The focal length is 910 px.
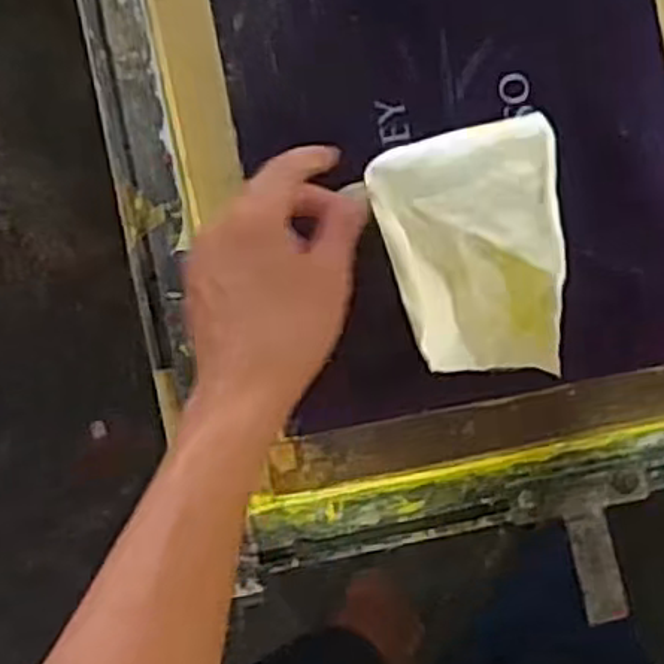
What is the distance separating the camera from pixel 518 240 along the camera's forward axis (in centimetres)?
52.4

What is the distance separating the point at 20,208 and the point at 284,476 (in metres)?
0.933

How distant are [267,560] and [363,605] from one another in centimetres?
74.0

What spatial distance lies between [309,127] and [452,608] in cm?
88.5

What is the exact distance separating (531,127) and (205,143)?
205 mm

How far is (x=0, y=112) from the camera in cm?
137.3

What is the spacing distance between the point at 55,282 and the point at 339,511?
938 millimetres

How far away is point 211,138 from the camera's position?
1.922 feet

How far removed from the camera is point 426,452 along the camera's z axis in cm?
58.8

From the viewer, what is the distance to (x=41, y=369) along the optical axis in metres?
1.377

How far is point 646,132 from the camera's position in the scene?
570mm

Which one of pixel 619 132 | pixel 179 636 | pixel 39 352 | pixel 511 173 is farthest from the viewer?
pixel 39 352

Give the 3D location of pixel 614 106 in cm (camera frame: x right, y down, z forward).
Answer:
(18.3, -14.7, 57.2)

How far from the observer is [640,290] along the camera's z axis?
0.581m

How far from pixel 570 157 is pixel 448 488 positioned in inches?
8.94

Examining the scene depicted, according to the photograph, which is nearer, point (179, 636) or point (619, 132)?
point (179, 636)

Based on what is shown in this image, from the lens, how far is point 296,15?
0.587m

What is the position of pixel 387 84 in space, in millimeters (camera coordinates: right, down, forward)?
(37, -159, 584)

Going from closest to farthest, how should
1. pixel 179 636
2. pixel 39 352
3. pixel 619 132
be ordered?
pixel 179 636
pixel 619 132
pixel 39 352

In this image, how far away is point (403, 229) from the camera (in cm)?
52.3

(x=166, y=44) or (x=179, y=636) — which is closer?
(x=179, y=636)

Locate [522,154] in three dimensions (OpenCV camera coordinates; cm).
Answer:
(11.1, -10.2, 51.4)
